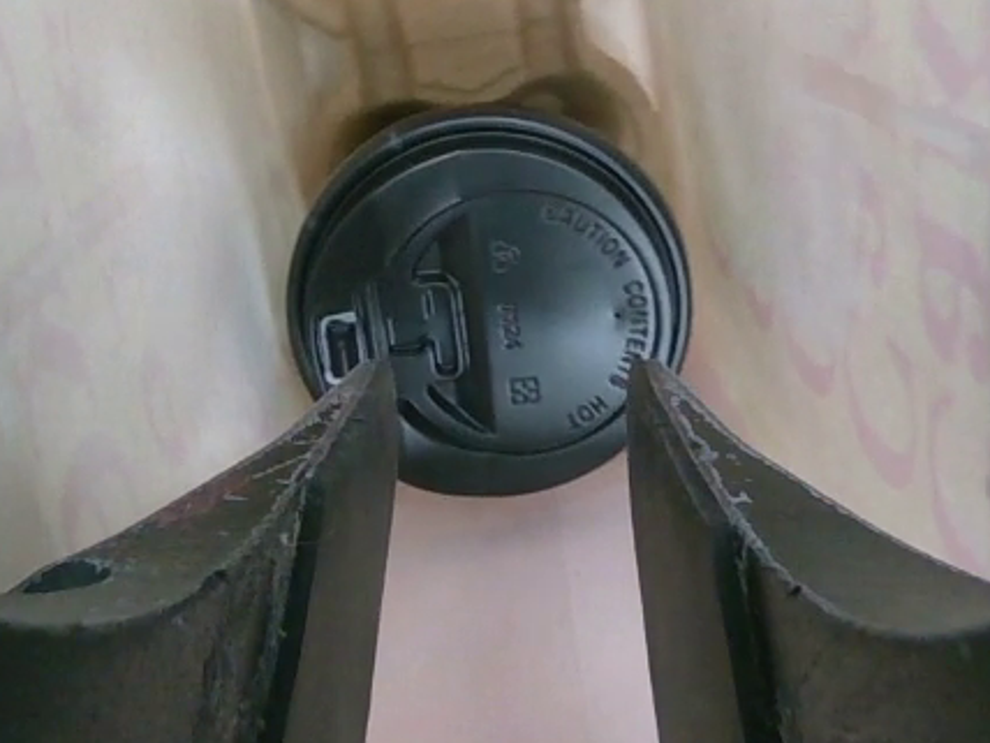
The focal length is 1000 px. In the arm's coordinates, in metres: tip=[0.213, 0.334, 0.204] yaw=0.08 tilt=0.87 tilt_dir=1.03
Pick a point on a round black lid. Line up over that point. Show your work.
Round black lid: pixel (486, 251)
Spot straight below the gripper: (390, 321)
Offset right in the picture ≈ 0.014 m
Offset up in the picture ≈ 0.013 m
Picture right, in the arm's axes = (cos(yaw), sin(yaw)) = (cos(0.08), sin(0.08)) = (0.997, 0.080)
Picture up, in the arm's axes = (-sin(yaw), cos(yaw)) = (-0.080, 0.997)
Move = offset right * picture right + offset up * picture up = 0.014 * (0.997, 0.080) + 0.013 * (-0.080, 0.997) = (0.013, 0.014) m
Goal = tip + move = (0.213, 0.334) + (0.013, 0.014) = (0.226, 0.348) m
Distance to move = sqrt(0.013^2 + 0.014^2) = 0.019 m
Lined up before the move (within 0.02 m)? 0.019 < 0.02, so yes
